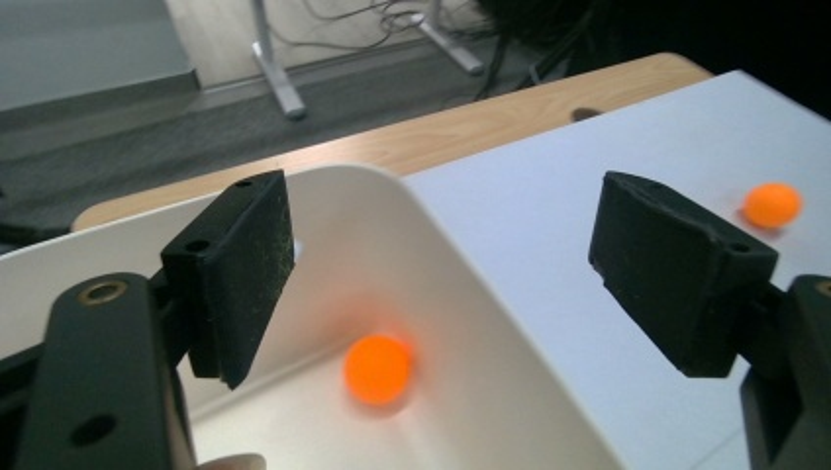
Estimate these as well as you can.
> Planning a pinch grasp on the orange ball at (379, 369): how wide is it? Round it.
Approx. 4 cm
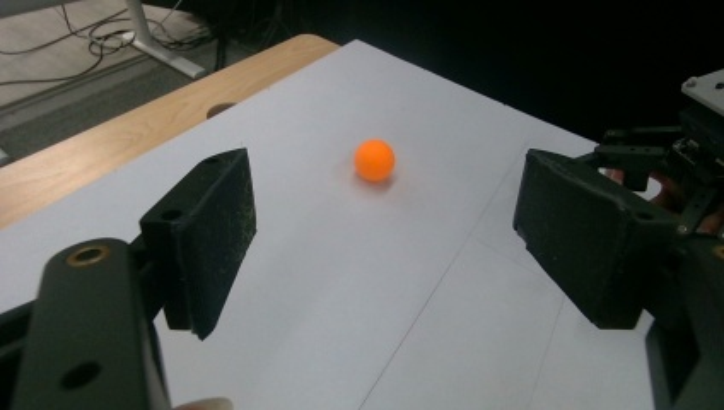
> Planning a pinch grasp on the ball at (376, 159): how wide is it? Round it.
Approx. 4 cm
